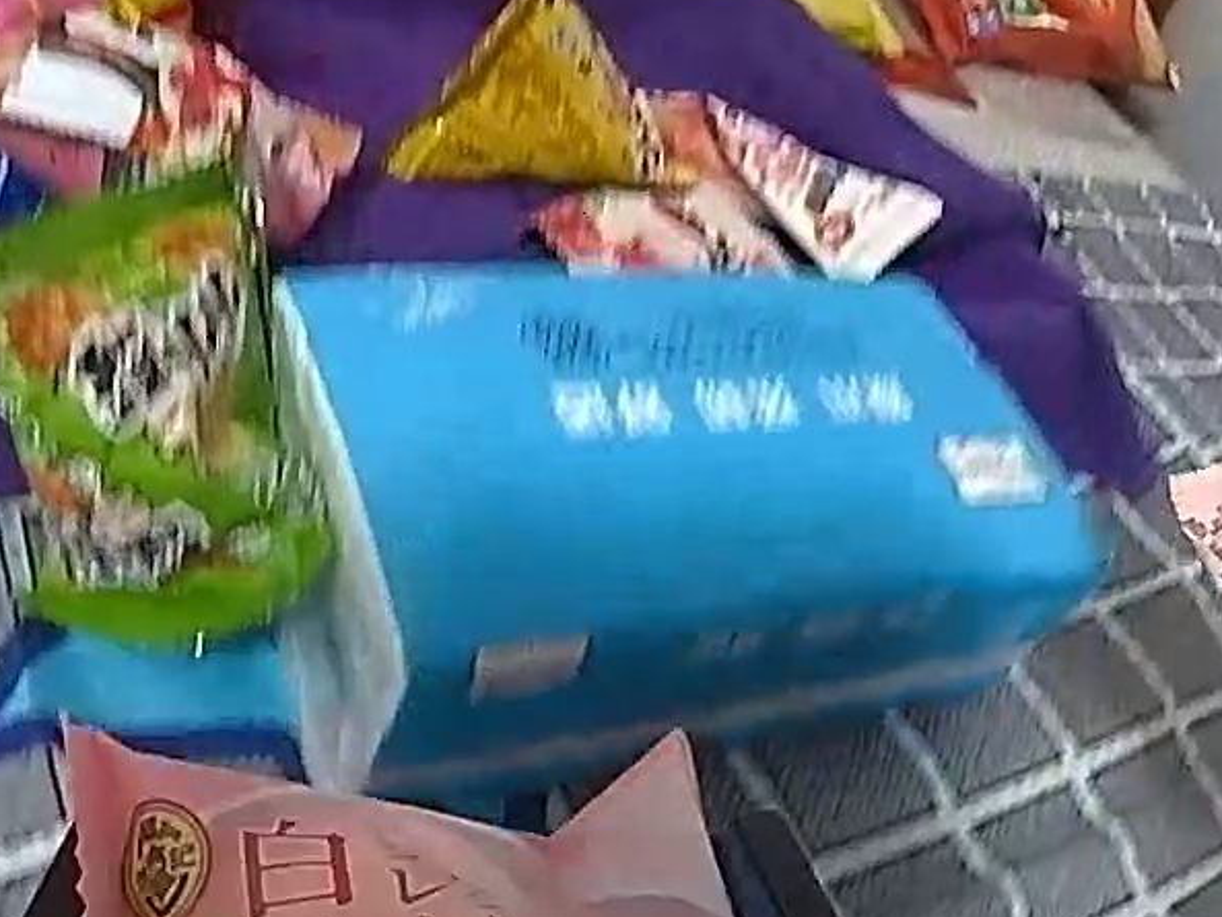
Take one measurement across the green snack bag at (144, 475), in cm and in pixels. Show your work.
Actual size ~ 7.6 cm
Endpoints: (75, 203), (187, 643)
Size in pixels = sqrt((187 - 75)**2 + (643 - 203)**2) = 454 px
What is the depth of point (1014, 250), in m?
0.348
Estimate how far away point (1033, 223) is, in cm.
35.0
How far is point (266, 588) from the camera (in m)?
0.202
